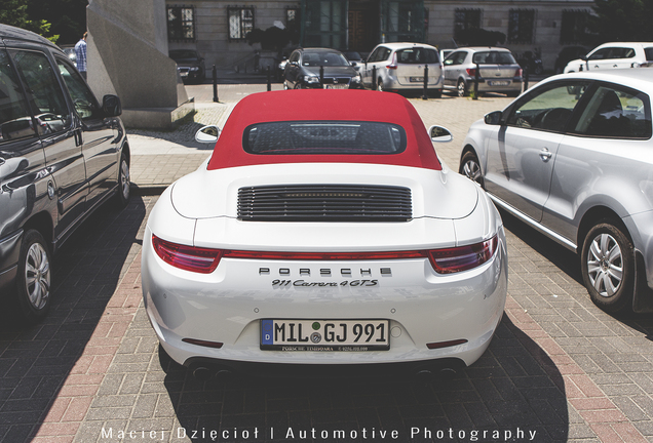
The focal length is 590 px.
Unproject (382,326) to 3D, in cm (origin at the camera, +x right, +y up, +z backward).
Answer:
(25, -47, -264)

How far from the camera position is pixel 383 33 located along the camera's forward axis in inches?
1390

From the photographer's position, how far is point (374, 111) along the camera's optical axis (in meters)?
3.82

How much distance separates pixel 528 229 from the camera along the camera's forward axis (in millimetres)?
6324

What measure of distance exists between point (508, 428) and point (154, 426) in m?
1.73

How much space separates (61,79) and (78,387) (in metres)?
2.99

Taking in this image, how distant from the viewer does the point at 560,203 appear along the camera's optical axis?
485cm

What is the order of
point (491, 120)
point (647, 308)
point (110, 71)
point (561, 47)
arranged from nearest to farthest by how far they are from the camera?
point (647, 308)
point (491, 120)
point (110, 71)
point (561, 47)

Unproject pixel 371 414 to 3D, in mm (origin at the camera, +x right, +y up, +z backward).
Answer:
(228, -988, -3037)

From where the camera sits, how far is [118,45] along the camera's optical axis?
1187cm

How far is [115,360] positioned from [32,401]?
20.7 inches

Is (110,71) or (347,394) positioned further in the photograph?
(110,71)

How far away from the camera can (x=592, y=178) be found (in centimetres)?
439

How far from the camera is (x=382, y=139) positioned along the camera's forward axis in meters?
3.53

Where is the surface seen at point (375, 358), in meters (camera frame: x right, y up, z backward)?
(0.22, -0.61, -2.66)

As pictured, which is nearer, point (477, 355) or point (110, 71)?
point (477, 355)

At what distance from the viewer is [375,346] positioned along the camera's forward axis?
2658mm

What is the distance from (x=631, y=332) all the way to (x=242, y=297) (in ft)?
9.28

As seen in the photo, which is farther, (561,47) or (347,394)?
(561,47)

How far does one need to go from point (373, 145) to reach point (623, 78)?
92.8 inches

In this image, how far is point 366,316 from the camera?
2.60 metres

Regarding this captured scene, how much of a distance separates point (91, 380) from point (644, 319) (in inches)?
144

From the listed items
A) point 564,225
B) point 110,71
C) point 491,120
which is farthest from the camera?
point 110,71
